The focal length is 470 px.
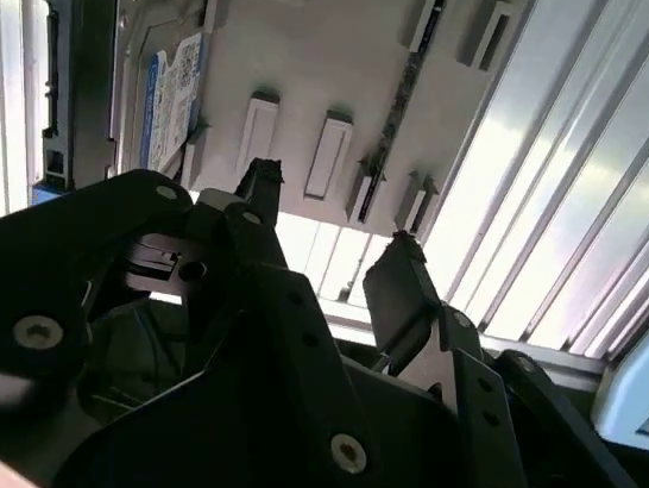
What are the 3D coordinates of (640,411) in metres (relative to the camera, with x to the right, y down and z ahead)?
(0.263, 0.139, 0.400)

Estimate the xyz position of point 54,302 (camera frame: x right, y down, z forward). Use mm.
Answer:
(-38, 8, 65)

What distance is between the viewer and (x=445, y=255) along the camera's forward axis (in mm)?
361

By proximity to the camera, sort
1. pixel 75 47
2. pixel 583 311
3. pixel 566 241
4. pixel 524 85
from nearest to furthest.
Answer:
pixel 75 47, pixel 524 85, pixel 566 241, pixel 583 311

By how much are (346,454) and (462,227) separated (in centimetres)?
30.5

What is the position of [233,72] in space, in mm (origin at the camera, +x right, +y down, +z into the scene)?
(-55, -103, 281)

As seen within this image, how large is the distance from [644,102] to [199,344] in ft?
1.088

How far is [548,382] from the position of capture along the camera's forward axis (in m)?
0.113

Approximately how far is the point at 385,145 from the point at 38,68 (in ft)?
0.727

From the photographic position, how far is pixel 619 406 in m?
0.398

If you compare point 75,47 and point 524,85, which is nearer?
point 75,47

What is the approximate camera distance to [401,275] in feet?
0.461

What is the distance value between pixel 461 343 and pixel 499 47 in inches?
8.16

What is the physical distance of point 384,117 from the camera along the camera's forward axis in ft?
0.980

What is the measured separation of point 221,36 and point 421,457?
10.22 inches

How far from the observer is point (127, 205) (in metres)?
0.092

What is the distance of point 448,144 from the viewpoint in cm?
31.1

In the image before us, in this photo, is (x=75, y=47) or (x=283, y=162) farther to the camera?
(x=283, y=162)

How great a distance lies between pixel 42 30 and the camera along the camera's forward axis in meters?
0.274

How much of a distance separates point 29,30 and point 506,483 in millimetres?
332

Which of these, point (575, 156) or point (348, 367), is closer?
point (348, 367)

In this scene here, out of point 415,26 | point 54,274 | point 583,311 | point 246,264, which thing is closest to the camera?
point 54,274

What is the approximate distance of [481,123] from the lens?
0.311m
